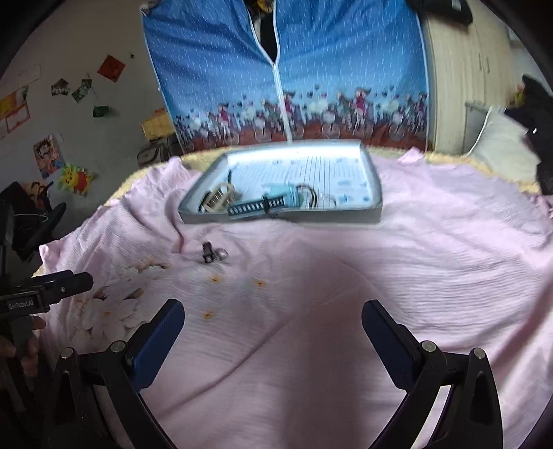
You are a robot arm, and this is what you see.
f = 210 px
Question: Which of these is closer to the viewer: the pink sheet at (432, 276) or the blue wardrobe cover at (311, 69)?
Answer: The pink sheet sits closer.

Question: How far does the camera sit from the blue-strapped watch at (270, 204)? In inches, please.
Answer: Roughly 11.1 in from the viewpoint.

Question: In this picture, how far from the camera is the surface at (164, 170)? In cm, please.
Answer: It's about 52.5 cm away.

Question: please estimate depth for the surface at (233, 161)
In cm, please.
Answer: Estimated at 52.3 cm.

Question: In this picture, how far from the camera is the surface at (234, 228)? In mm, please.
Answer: Its depth is about 325 mm.

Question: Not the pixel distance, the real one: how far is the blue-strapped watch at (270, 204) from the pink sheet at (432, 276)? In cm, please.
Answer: Roughly 22.7 cm in a straight line.

